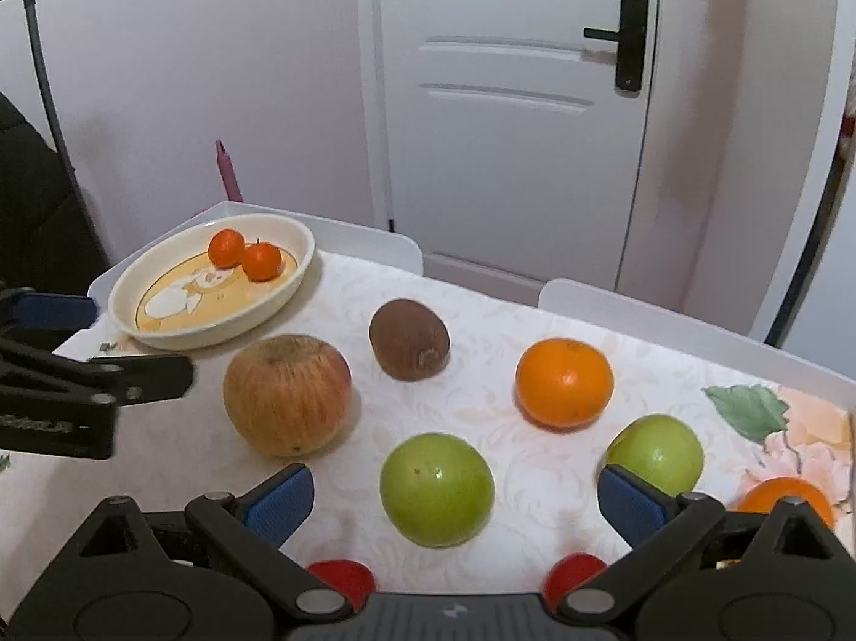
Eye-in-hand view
A helper must lay a rope straight from the camera to one object. Which requires the longest rope, the green fruit at pixel (435, 485) or the kiwi? the kiwi
If someone wrongly assumed the green fruit at pixel (435, 485) and the kiwi were equally far from the camera, would they underestimate or overestimate how big the green fruit at pixel (435, 485) is compared with the kiwi? overestimate
